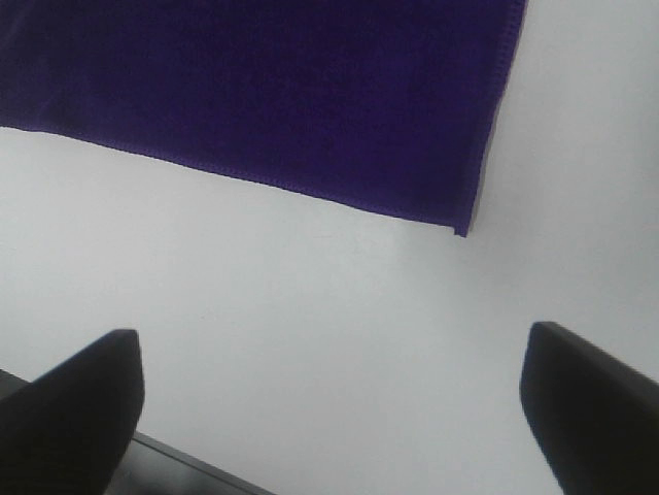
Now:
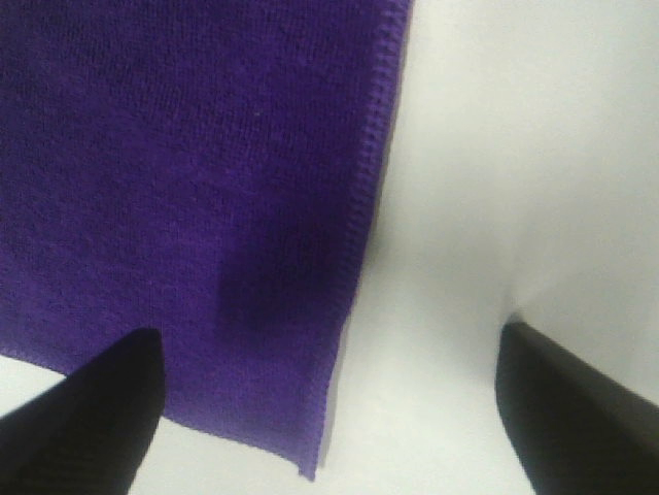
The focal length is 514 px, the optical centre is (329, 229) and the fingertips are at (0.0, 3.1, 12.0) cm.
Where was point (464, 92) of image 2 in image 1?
out of view
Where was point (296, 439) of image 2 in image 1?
[454, 205]
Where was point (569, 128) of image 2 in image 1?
out of view
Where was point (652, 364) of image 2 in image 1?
out of view
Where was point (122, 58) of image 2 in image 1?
out of view
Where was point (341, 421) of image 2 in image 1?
[488, 189]
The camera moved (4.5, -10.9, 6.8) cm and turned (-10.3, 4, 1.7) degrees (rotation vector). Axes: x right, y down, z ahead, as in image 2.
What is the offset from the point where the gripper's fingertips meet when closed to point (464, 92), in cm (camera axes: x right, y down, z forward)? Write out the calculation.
Same point in image 1: out of view, so can't triangulate
Estimated depth ≈ 10.4 cm
Right of the camera = (x − centre x) × depth ÷ focal length = (464 − 329) × 10.4 ÷ 514 = 2.7 cm
Down from the camera = (y − centre y) × depth ÷ focal length = (92 − 229) × 10.4 ÷ 514 = -2.8 cm
Offset = (right, down, depth) − fingertips = (2.7, -2.8, 10.4) − (0.0, 3.1, 12.0) = (2.7, -5.9, -1.6) cm
Is that point where the fingertips would close? no
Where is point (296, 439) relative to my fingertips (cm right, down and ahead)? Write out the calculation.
Same point in image 1: (454, 205)
Lens distortion: small
Corrected for the turn = (454, 205) rotated by (10.3, -4, -1.7) degrees = (417, 108)
Parallax in y = 108 − 439 = -331 px
Pixels from centre = 108 − 229 = -121 px
Depth = (focal length × move down − pixels from centre × move ahead) ÷ parallax = (514 × (-10.9) − (-121) × 6.8) ÷ (-331) = (-5602.6 − (-822.8)) ÷ (-331) = -4779.8 ÷ (-331) = 14.4 cm
Right of the camera = (x − centre x) × depth ÷ focal length = (296 − 329) × 14.4 ÷ 514 = -0.9 cm
Down from the camera = (y − centre y) × depth ÷ focal length = (439 − 229) × 14.4 ÷ 514 = 5.9 cm
Offset = (right, down, depth) − fingertips = (-0.9, 5.9, 14.4) − (0.0, 3.1, 12.0) = (-0.9, 2.8, 2.4) cm
Is that point where the fingertips would close? no
